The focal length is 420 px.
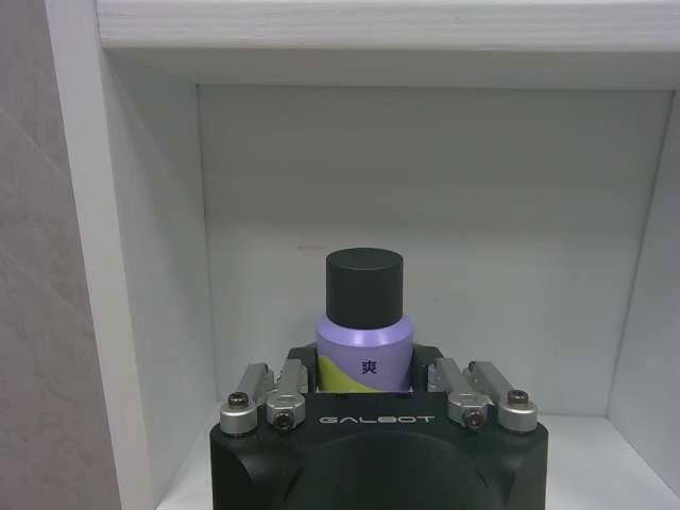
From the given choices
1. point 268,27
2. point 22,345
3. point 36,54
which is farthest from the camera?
point 22,345

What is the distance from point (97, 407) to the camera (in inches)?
12.05

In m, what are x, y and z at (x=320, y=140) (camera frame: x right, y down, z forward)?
(-0.013, -0.070, 0.246)

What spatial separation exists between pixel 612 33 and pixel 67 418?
0.395 metres

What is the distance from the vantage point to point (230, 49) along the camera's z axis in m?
0.151

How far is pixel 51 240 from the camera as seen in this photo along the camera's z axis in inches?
11.02

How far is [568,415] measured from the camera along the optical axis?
28.0 centimetres

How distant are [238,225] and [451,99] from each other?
0.147m

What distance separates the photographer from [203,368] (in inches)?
10.32

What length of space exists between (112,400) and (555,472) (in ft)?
0.762

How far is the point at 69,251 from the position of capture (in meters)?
0.281

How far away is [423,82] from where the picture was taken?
8.51 inches

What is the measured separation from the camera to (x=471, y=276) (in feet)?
0.864

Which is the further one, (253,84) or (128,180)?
(253,84)

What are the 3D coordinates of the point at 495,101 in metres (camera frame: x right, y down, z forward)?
(0.087, -0.090, 0.235)

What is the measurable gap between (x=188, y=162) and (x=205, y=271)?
6.9cm

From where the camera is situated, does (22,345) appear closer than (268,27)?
No

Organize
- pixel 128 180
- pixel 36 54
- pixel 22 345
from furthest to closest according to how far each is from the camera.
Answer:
1. pixel 22 345
2. pixel 36 54
3. pixel 128 180

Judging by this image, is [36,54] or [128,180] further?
[36,54]

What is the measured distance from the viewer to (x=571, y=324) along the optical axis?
0.265 m

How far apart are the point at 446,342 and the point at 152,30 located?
0.232m

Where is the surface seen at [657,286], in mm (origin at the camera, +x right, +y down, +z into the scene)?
(177, 15, 232)
